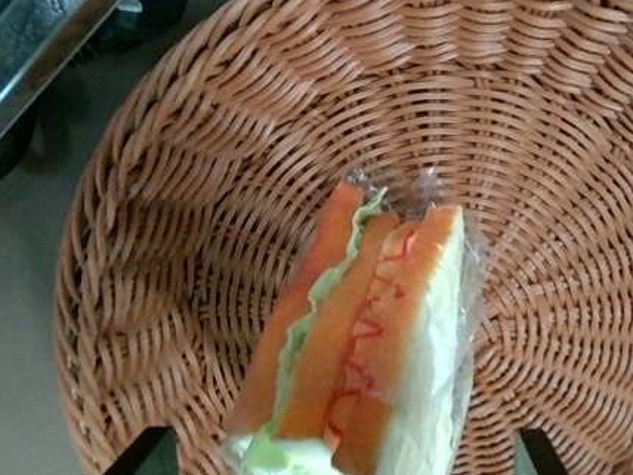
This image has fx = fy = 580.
**How far does the hand have to reach forward to get level with the basket seen at x=630, y=157? Report lengths in cm.**
9.1 cm

**Does the robot need to move its hand up or down, as its camera sees things, to point at the basket seen at x=630, y=157?**
up

**Q: lateral offset of the basket seen at x=630, y=157 from the end effector's fingertips. Report lengths in cm.**
right: 11.3 cm

